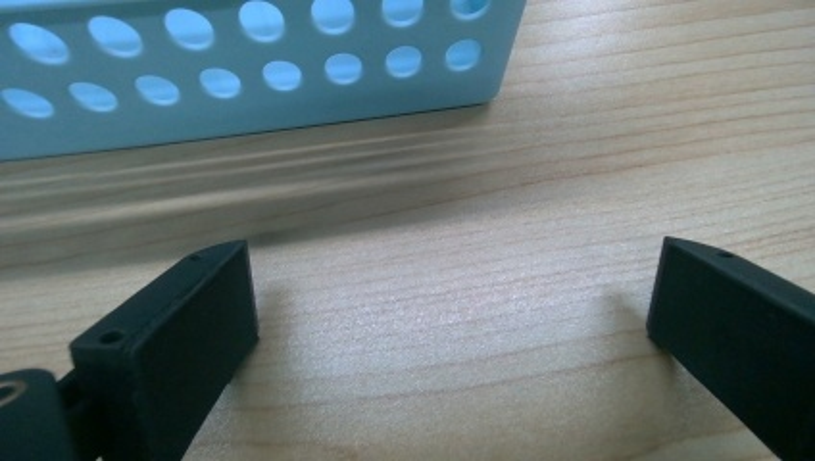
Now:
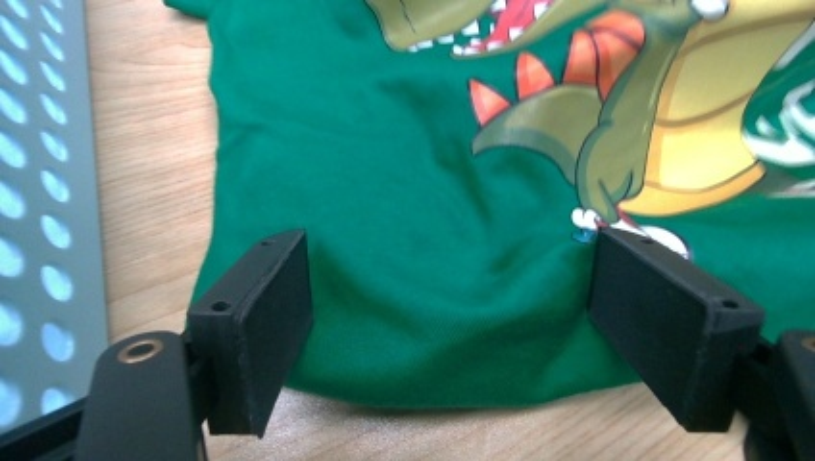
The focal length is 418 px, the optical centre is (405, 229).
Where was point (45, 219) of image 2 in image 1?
out of view
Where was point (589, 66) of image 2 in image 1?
out of view
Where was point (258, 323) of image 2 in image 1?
on the gripper
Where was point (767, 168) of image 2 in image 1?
out of view
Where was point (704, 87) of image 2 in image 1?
out of view
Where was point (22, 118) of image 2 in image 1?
out of view
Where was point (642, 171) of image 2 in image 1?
out of view
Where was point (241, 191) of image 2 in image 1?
out of view
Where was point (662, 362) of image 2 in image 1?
on the gripper
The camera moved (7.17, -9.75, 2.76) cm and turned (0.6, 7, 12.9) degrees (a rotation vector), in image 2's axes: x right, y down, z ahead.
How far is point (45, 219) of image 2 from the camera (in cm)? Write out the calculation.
Same point in image 1: out of view, so can't triangulate
Estimated depth ≈ 10.2 cm
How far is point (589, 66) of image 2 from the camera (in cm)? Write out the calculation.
Same point in image 1: out of view, so can't triangulate
Estimated depth ≈ 11.9 cm
